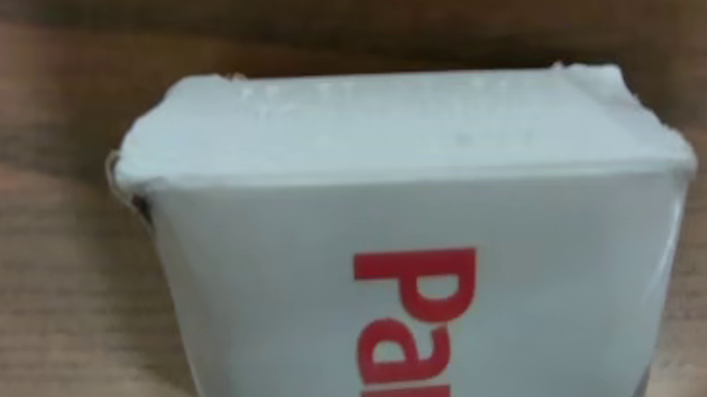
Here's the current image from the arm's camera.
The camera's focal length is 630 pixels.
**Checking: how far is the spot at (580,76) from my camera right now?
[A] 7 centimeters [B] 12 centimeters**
[A]

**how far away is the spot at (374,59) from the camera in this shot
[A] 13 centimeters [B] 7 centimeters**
[B]

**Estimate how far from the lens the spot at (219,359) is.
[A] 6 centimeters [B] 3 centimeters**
[A]

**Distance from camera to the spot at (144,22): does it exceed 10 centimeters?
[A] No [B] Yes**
[A]

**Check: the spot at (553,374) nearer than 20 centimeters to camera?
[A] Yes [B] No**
[A]

